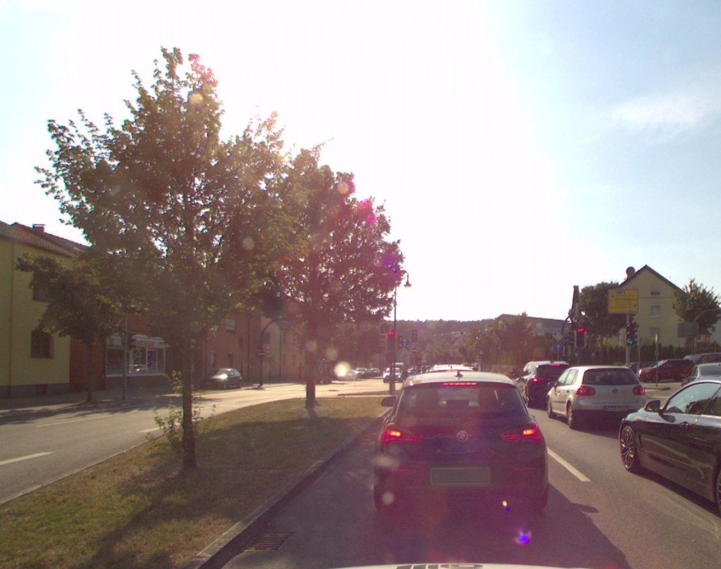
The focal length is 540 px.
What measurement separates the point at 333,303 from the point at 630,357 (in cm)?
4556

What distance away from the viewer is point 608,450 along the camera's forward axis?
27.9 ft

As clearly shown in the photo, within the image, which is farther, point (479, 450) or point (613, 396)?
point (613, 396)

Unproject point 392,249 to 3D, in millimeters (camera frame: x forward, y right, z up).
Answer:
(17186, 1139, 1036)

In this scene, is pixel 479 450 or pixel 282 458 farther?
pixel 282 458

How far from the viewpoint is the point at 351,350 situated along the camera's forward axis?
80.2 metres

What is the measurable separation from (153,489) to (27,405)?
2028cm

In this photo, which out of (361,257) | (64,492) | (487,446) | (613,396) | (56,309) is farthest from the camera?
(56,309)

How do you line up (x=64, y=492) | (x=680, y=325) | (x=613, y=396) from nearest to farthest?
(x=64, y=492) → (x=613, y=396) → (x=680, y=325)

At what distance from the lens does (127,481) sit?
679 cm

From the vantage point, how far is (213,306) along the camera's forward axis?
324 inches

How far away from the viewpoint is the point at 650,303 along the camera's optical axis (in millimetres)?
64082

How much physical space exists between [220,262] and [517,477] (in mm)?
4876

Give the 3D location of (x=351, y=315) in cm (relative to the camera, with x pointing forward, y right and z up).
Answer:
(1680, -15, -98)

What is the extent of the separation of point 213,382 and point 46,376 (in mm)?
10761

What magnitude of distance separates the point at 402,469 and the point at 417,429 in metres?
0.39

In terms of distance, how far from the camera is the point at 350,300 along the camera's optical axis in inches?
642

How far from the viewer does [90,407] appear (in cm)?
2308

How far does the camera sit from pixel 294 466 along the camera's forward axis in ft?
24.3

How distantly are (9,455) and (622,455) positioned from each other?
1031 centimetres

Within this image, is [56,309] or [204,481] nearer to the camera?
[204,481]

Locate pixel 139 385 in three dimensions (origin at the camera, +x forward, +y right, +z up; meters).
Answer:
(36.71, -14.03, -6.66)

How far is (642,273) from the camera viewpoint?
214 ft
